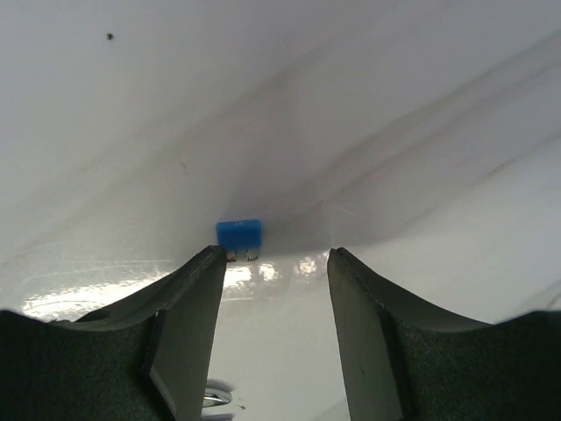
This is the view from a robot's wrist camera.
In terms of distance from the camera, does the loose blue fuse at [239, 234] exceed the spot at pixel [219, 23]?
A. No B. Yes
B
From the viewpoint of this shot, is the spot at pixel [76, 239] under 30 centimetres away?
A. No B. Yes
B
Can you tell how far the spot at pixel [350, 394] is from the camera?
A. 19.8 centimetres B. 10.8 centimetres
B
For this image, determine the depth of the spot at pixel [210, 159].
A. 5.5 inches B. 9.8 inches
A
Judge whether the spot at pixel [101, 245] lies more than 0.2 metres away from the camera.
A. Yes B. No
B
